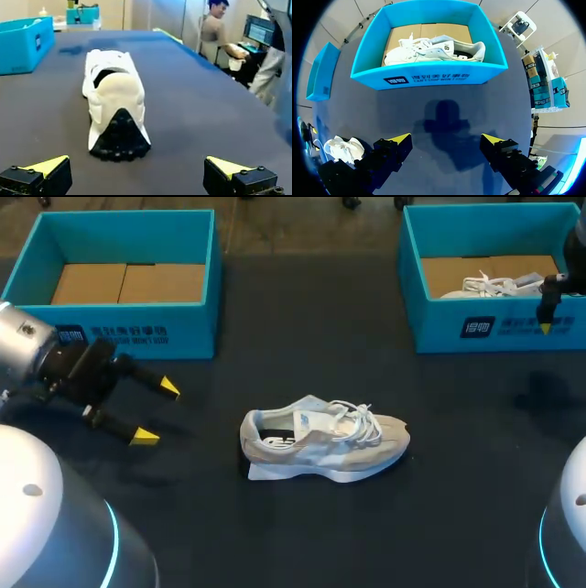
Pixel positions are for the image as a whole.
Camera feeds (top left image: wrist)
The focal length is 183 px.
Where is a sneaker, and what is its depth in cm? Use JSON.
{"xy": [113, 96], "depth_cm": 21.9}
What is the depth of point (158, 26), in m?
2.298
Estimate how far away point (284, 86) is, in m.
0.636
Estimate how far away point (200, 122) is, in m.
0.344
